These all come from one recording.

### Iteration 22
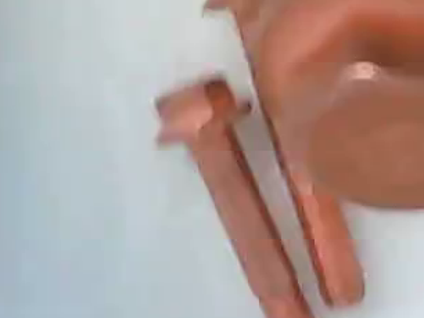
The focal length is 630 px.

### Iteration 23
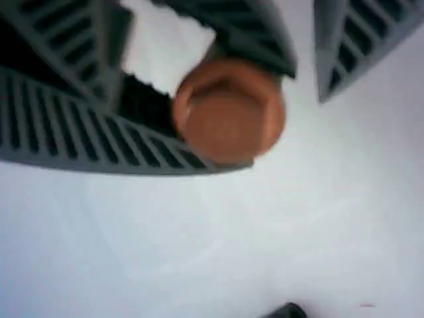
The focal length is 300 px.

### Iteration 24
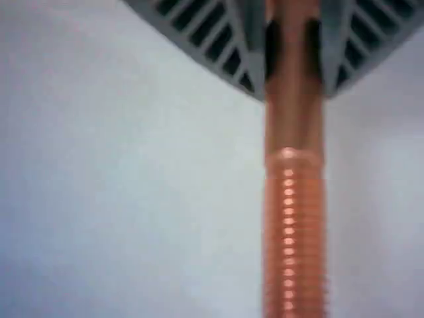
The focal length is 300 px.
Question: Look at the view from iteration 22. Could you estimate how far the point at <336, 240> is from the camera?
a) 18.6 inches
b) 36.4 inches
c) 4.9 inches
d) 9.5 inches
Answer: d)

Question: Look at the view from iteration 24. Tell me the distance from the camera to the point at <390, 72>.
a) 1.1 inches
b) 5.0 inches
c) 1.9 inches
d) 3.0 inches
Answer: b)

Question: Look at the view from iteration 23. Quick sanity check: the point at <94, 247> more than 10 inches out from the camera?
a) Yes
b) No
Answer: b)

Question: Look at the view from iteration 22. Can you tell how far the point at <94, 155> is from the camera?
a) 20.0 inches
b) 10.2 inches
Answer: b)

